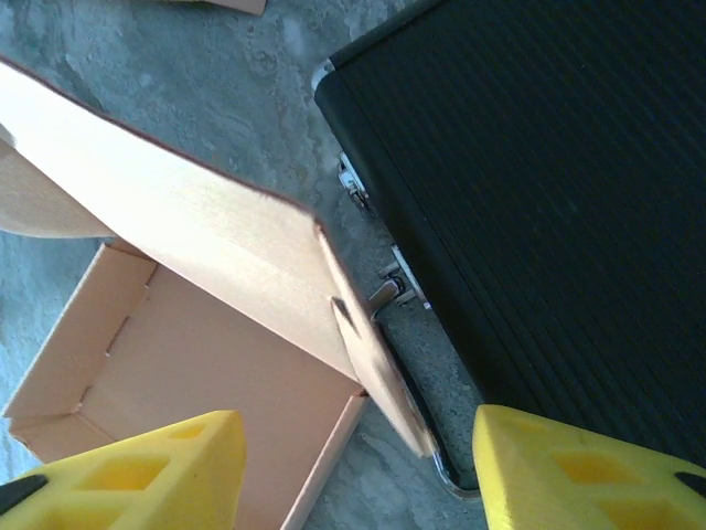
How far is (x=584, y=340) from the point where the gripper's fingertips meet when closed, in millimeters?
89

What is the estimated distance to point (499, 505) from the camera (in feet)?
0.259

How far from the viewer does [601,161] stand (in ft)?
0.493

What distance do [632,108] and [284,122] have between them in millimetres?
187

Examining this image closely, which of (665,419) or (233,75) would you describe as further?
(233,75)

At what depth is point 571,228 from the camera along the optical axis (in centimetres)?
14.8

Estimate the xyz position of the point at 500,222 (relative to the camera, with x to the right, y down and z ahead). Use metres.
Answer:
(0.053, -0.016, 0.155)

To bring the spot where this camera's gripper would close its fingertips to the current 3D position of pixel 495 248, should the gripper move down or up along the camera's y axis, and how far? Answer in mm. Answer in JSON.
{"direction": "up", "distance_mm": 41}

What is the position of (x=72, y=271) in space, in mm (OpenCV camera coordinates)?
(-189, 4, 286)

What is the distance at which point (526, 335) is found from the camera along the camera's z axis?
5.71 inches

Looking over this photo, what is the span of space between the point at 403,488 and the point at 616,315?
12.8 centimetres

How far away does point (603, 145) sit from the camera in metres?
0.152

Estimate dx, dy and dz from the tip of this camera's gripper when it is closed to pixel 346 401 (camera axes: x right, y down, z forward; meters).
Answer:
(-0.005, 0.031, 0.116)

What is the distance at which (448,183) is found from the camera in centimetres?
16.3

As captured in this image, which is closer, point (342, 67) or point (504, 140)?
point (504, 140)

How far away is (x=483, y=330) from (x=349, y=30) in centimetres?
21.4

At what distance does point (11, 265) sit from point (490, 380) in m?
0.329

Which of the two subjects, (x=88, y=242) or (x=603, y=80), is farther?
(x=88, y=242)

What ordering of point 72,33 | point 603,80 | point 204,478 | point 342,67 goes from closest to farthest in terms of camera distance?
point 204,478 → point 603,80 → point 342,67 → point 72,33

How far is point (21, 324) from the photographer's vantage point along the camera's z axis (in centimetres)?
28.7

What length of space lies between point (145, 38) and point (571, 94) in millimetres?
301

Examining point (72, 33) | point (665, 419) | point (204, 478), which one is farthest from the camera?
point (72, 33)

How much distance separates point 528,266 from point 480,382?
4.4 centimetres

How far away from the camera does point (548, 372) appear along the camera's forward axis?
5.55 inches

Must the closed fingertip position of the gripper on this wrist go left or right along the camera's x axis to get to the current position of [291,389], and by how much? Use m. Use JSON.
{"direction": "left", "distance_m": 0.033}

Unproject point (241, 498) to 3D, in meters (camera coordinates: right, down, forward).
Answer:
(-0.058, 0.118, 0.217)

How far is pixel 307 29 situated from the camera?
27.8cm
